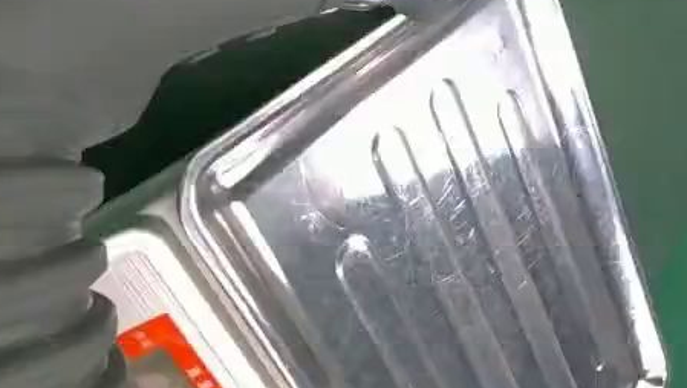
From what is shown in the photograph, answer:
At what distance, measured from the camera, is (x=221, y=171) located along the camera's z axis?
0.721ft

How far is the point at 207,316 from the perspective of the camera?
0.22 m

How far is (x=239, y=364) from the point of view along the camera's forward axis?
0.23m

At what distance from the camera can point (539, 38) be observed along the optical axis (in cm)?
33.2

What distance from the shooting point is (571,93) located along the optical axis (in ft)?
1.15

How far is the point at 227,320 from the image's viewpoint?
225mm
